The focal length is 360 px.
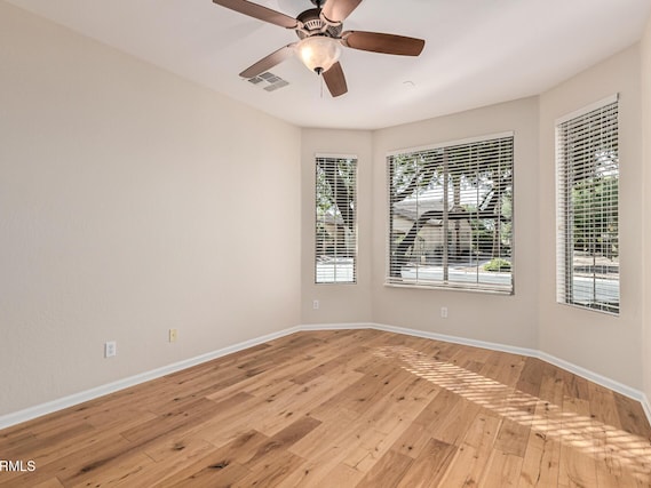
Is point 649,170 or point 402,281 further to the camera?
point 402,281

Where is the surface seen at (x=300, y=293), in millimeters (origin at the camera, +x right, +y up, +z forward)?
(-346, -672, 4910)

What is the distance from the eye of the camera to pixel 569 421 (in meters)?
2.52

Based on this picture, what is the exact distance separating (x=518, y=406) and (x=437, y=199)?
2534mm

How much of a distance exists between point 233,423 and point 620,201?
11.3 ft

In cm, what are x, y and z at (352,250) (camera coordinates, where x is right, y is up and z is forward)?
(38, -10, 501)

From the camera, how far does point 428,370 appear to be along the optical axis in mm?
3472

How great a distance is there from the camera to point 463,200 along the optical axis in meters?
4.34

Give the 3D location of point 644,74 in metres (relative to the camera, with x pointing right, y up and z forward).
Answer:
(2.38, 1.26, 2.71)

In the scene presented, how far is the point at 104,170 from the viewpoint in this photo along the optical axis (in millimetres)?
2869

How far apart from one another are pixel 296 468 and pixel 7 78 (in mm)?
3075

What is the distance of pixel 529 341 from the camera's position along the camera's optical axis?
3951 millimetres

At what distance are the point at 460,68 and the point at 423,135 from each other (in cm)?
146

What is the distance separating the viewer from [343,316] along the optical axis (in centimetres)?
501

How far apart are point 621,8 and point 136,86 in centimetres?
365

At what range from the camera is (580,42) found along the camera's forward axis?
281 centimetres

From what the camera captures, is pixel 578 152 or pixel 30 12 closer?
pixel 30 12

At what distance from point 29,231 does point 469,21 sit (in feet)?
11.1

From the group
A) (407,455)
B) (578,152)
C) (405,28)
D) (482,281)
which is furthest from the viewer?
(482,281)

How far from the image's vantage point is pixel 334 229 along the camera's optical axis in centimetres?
497

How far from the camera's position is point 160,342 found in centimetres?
328

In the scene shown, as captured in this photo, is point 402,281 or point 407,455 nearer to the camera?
point 407,455

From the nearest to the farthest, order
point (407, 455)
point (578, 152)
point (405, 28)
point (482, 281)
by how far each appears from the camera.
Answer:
point (407, 455), point (405, 28), point (578, 152), point (482, 281)
